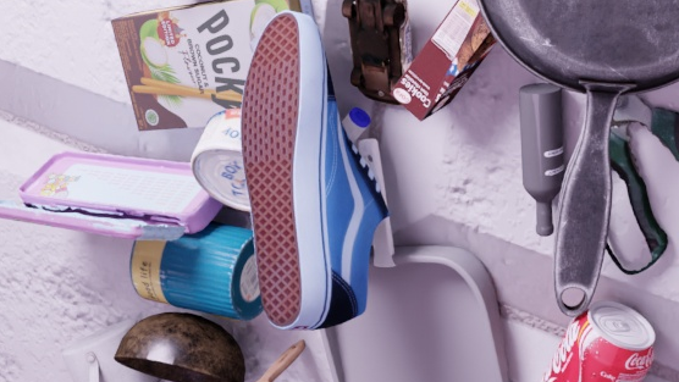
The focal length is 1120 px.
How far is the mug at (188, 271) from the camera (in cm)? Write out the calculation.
Edge pixels: (130, 271), (257, 271)
Physical size: about 11.4 cm
Size in the image = 257 - 130 = 127 px
Depth = focal length * physical size / size in the image = 1120 * 11.4 / 127 = 100.5 cm
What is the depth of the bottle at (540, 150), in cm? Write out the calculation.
Edge pixels: (540, 82), (546, 236)
Physical size: about 11.2 cm
Size in the image = sqrt((546 - 540)^2 + (236 - 82)^2) = 154 px
Depth = focal length * physical size / size in the image = 1120 * 11.2 / 154 = 81.5 cm
